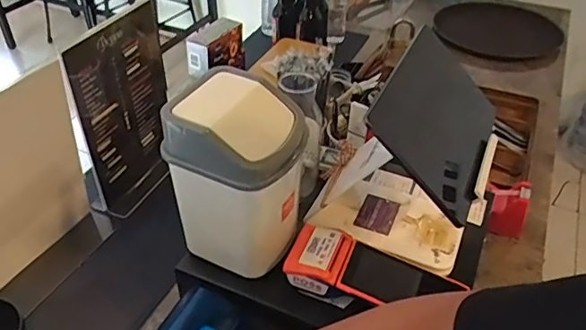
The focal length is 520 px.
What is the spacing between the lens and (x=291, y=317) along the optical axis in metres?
0.622

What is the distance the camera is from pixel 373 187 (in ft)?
2.526

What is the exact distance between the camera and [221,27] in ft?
3.372

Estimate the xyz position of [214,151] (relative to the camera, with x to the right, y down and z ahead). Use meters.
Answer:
(-0.080, -0.013, 0.532)

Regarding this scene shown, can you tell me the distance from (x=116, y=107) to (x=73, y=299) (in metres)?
0.355

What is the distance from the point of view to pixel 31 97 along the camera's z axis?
67.2cm

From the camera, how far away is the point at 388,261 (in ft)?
2.133

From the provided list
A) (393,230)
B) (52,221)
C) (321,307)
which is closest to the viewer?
(321,307)

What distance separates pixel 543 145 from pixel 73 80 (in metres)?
0.854

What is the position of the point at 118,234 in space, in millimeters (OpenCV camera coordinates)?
(-310, 124, 925)

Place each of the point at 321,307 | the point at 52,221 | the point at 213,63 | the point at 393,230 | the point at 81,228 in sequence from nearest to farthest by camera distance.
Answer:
1. the point at 321,307
2. the point at 393,230
3. the point at 52,221
4. the point at 81,228
5. the point at 213,63

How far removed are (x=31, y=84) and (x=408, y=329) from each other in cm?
54.8

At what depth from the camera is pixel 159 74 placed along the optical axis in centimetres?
88.4

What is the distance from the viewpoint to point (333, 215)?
2.355ft

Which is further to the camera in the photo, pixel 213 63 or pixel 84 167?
pixel 213 63

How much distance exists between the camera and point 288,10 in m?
1.174

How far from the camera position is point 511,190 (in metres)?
0.833

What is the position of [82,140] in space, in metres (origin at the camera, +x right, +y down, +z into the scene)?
(-0.315, -0.037, 0.778)

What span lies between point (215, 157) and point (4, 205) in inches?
13.94

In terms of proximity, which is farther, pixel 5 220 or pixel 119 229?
pixel 119 229

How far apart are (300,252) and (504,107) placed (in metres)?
0.673

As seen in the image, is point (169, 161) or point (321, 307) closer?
point (169, 161)

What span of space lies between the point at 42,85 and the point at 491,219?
2.286 feet
